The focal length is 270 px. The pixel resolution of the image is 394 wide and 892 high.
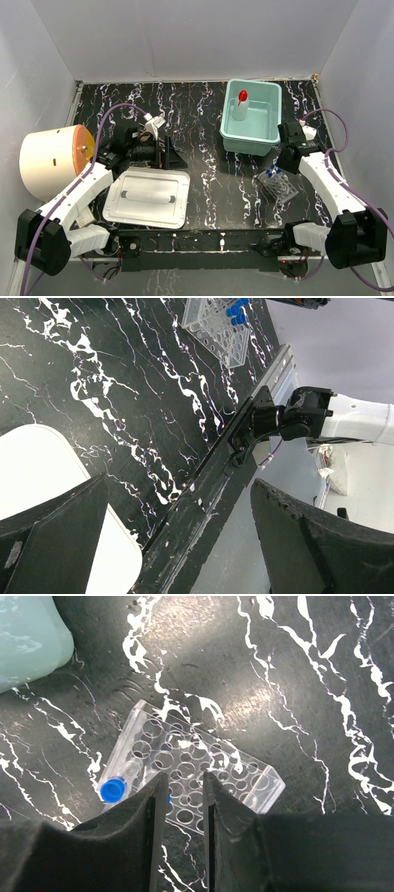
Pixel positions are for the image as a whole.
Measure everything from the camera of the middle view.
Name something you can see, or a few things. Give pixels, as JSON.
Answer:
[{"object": "rack", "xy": [215, 329]}]

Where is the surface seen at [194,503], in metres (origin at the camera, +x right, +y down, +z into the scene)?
(-0.004, 0.093, 0.430)

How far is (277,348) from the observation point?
684mm

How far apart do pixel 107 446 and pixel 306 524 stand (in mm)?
266

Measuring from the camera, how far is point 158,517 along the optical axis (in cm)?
37.0

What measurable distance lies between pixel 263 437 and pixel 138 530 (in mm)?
327

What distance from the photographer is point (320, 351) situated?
2.252 ft

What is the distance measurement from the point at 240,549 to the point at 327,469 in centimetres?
59.5

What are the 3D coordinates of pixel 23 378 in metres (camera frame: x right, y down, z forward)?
(-0.165, -0.064, 0.242)

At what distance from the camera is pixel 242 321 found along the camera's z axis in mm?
394

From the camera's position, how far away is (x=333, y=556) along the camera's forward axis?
0.07 m

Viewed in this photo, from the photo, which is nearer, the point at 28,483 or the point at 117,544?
the point at 28,483

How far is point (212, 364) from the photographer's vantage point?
473mm

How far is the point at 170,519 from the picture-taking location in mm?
387

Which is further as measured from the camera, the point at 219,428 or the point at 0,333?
the point at 219,428

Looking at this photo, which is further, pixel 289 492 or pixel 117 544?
pixel 289 492

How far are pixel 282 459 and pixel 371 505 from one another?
8.004ft

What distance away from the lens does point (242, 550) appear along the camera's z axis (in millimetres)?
541
